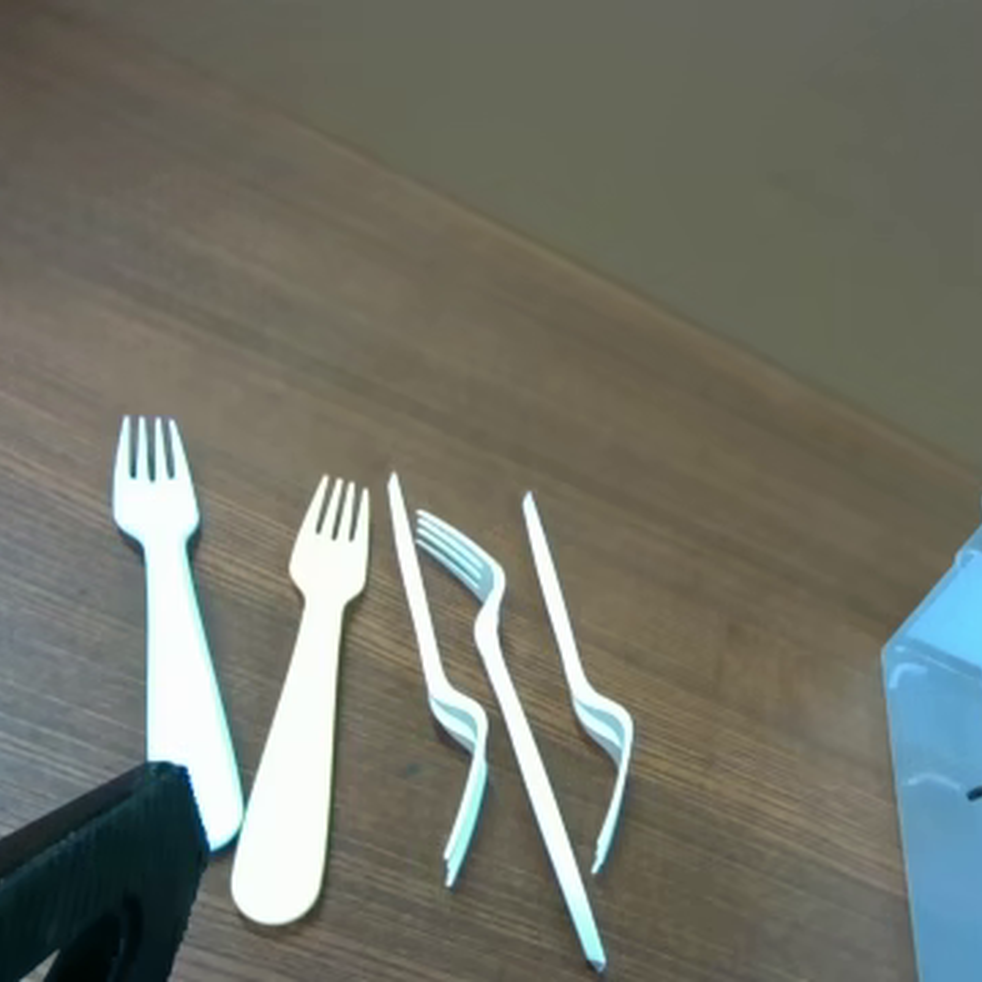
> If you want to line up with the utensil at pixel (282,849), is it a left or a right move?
left
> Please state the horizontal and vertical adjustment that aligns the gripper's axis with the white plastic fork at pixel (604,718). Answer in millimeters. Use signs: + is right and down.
(-8, 137)
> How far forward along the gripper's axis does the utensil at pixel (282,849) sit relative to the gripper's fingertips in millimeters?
97
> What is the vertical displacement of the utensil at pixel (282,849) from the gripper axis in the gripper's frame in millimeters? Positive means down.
115
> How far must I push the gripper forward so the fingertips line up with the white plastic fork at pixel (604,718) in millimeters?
175
